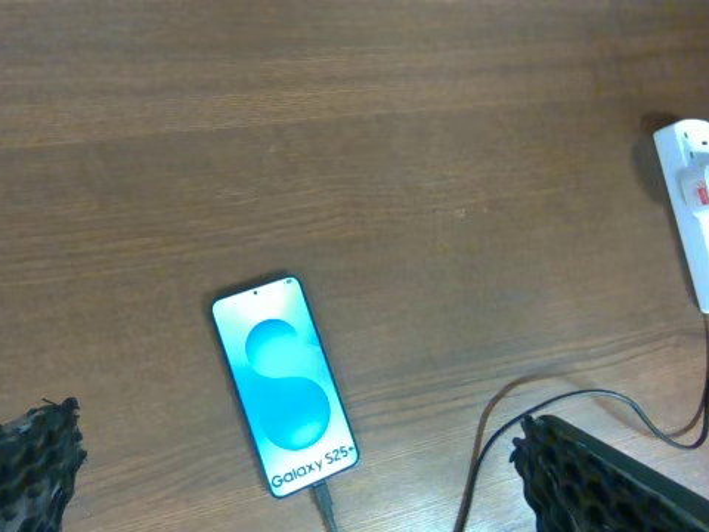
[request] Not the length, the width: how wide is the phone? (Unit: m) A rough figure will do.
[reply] About 0.07 meters
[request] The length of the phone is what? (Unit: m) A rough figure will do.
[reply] About 0.16 meters
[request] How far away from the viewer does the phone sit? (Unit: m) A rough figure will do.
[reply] About 0.37 meters
